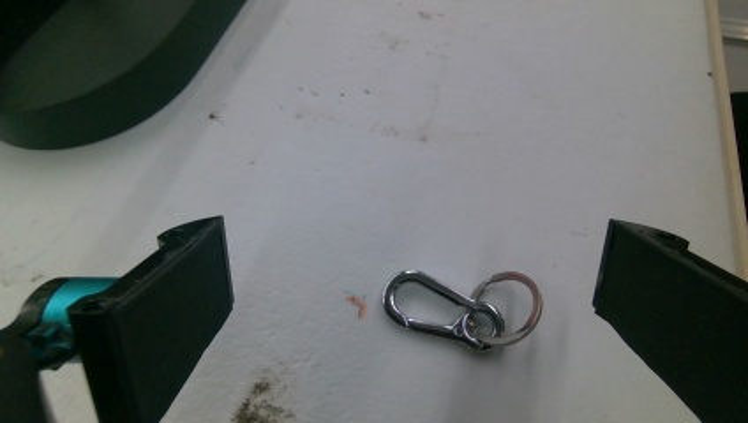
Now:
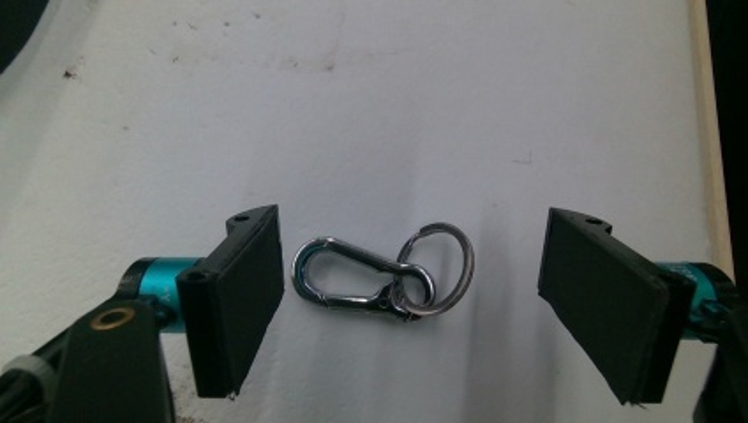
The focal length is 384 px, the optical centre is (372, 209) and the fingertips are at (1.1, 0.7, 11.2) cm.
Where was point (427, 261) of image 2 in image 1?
[496, 303]
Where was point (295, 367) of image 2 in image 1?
[376, 378]
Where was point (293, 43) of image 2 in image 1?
[395, 116]
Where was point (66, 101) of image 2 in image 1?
[208, 136]
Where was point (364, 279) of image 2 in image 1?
[442, 310]
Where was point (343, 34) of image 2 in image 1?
[436, 114]
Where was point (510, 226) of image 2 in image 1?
[568, 284]
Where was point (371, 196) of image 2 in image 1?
[451, 243]
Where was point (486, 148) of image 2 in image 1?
[549, 219]
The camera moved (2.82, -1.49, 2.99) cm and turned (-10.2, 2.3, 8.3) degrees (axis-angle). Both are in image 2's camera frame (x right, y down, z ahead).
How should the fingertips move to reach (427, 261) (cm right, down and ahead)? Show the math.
In image 1: (496, 303)
Lens distortion: small
Without the rotation = (496, 303) rotated by (10.2, -2.3, -8.3) degrees = (484, 215)
Disparity in x = 484 - 427 = 57 px
Pixels from centre = 484 - 372 = 112 px
Depth = (focal length * move right - pixels from centre * move ahead) / disparity = (384 * 2.82 - 112 * 2.99) / 57 = (1082.88 - 334.88) / 57 = 748 / 57 = 13.1 cm
Right of the camera = (x - centre x) * depth / focal length = (427 - 372) * 13.1 / 384 = 1.9 cm
Down from the camera = (y - centre y) * depth / focal length = (261 - 209) * 13.1 / 384 = 1.8 cm
Offset = (right, down, depth) - fingertips = (1.9, 1.8, 13.1) - (1.1, 0.7, 11.2) = (0.8, 1.1, 1.9) cm
If I closed now, would that point be between the fingertips? maybe
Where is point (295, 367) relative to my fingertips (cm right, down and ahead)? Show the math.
In image 1: (376, 378)
Lens distortion: small
Without the rotation = (376, 378) rotated by (10.2, -2.3, -8.3) degrees = (379, 301)
Disparity in x = 379 - 295 = 84 px
Pixels from centre = 379 - 372 = 7 px
Depth = (focal length * move right - pixels from centre * move ahead) / disparity = (384 * 2.82 - 7 * 2.99) / 84 = (1082.88 - 20.93) / 84 = 1061.95 / 84 = 12.6 cm
Right of the camera = (x - centre x) * depth / focal length = (295 - 372) * 12.6 / 384 = -2.5 cm
Down from the camera = (y - centre y) * depth / focal length = (367 - 209) * 12.6 / 384 = 5.2 cm
Offset = (right, down, depth) - fingertips = (-2.5, 5.2, 12.6) - (1.1, 0.7, 11.2) = (-3.6, 4.5, 1.4) cm
If I closed now, would that point be between the fingertips? no
